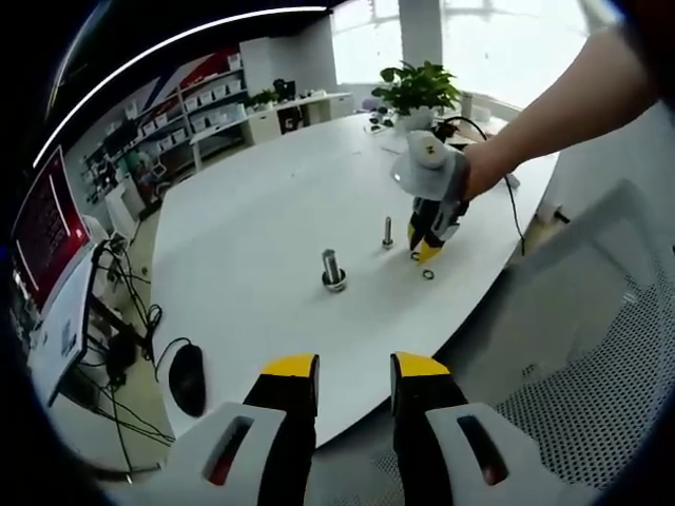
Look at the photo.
How far from the camera would you say the washer @ (x=427, y=275) is in cm? A rough figure will do.
Answer:
34 cm, roughly.
How far does the camera sit from the black mouse @ (x=187, y=380) in cm? A rough figure will do.
Answer:
Depth: 21 cm.
Depth reading at the small stud @ (x=388, y=232) in cm? A rough figure will do.
Answer:
Its depth is about 37 cm.
camera to pixel (x=265, y=92) distance pls
[cm] A rough figure will do.
Answer:
I'd estimate 257 cm.
please estimate depth for the large stud @ (x=332, y=269)
[cm] A rough figure will do.
Answer:
Approximately 30 cm.
Between pixel (x=268, y=291) and the potted plant @ (x=422, y=84), what's closest to the camera?
Answer:
Pretty sure it's pixel (x=268, y=291).
Pixel (x=467, y=238) — depth in cm? A rough figure will do.
Answer:
It's 38 cm away.
